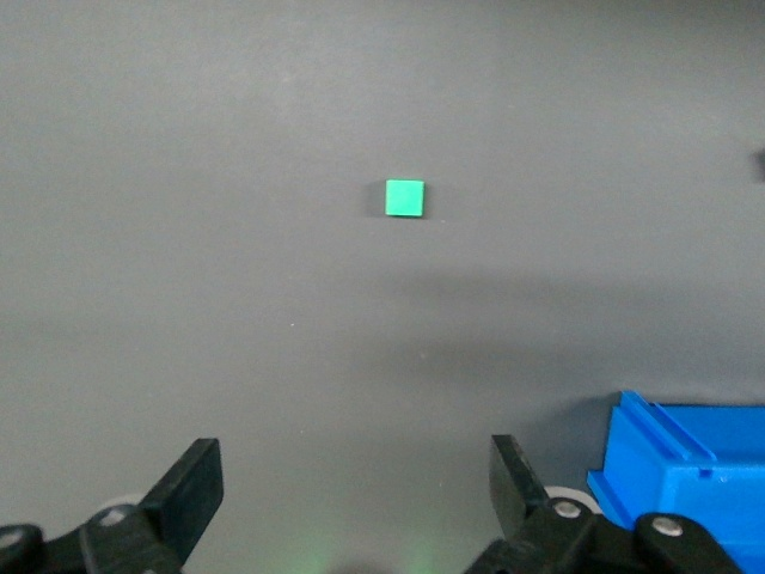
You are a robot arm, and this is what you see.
Q1. Moving the blue bin seen at column 689, row 460 which way, left or right, would make it less off-centre in the picture?
A1. left

Q2. Suppose another picture is butted against this photo's right edge. Is the blue bin seen at column 689, row 460 nearer that shared border than the opposite edge?
A2. yes

